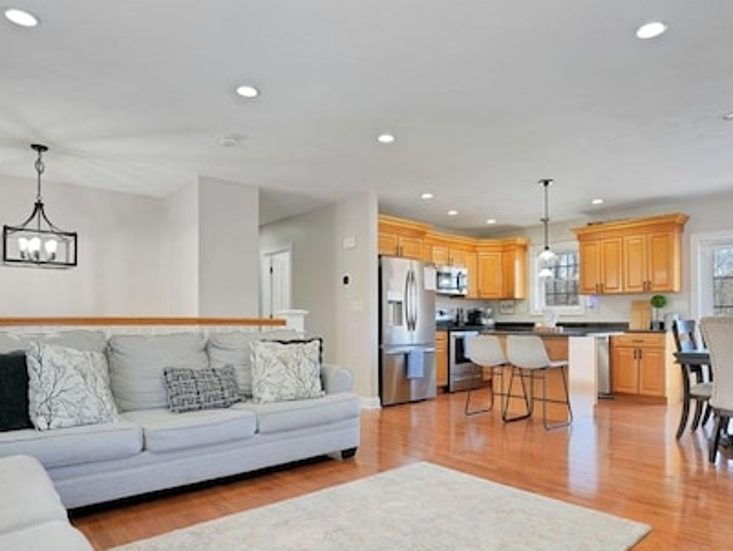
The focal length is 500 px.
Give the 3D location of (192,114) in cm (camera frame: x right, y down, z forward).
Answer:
(-125, -114, 383)

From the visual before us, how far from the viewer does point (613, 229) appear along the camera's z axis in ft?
21.8

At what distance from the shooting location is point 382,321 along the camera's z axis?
6071mm

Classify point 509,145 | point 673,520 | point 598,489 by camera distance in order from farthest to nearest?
point 509,145 → point 598,489 → point 673,520

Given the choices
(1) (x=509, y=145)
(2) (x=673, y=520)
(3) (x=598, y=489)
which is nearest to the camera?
(2) (x=673, y=520)

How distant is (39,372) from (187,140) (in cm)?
229

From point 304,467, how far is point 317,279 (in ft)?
11.7

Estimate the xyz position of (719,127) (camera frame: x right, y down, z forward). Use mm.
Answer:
(2734, -1130, 3913)

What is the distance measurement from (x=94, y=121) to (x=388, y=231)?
143 inches

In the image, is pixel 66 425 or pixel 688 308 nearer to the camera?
pixel 66 425

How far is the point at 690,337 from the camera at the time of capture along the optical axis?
14.6 feet

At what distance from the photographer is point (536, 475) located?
125 inches

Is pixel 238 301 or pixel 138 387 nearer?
pixel 138 387

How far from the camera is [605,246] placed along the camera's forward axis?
672cm

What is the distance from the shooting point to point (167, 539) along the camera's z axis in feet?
7.62

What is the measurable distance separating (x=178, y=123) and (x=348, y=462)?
2844mm

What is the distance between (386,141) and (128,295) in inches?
146

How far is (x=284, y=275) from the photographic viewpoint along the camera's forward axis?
771 centimetres

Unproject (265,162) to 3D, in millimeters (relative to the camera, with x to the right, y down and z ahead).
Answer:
(-936, -1046, 4920)

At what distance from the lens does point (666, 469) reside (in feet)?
10.5

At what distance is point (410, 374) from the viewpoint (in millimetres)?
6214

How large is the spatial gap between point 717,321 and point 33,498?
3.90 m

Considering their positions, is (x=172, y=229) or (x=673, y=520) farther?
(x=172, y=229)
